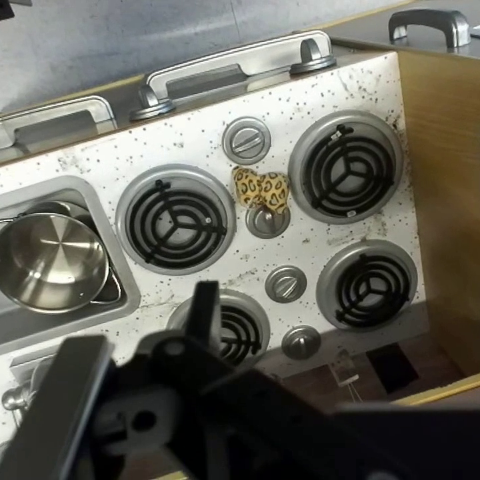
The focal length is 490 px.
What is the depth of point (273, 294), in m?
0.615
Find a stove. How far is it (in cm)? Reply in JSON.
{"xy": [255, 259], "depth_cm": 59.3}
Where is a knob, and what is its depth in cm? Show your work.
Location: (265, 226)
Edges: (246, 218), (288, 226)
Size in pixels = √((288 - 246)² + (226 - 218)²) = 43 px
Actual size ≈ 5.0 cm
Distance = focal length × actual size / size in pixels = 490 × 5.0 / 43 = 57.0 cm
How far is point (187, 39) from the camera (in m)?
0.976
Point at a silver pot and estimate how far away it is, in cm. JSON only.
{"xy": [47, 264], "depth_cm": 56.2}
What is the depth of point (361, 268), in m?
0.609
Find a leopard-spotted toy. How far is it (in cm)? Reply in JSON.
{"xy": [260, 187], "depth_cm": 53.4}
